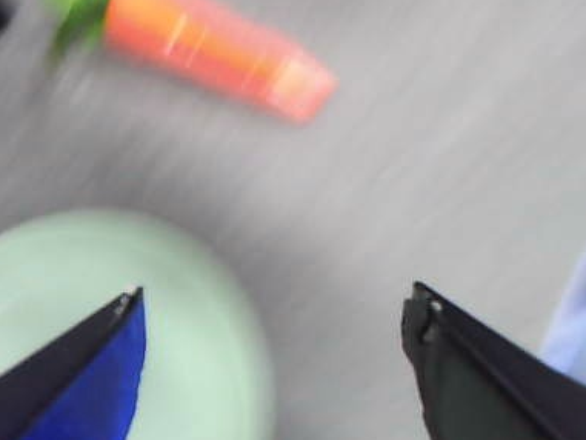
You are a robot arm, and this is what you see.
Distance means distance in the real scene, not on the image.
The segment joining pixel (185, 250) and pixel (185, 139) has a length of 7 cm.
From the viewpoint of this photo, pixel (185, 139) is 41 cm away.
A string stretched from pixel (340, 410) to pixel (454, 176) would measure 14 cm.
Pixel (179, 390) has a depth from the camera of 35 cm.
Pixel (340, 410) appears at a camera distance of 35 cm.
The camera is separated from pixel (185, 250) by 39 cm.
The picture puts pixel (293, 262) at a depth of 38 cm.
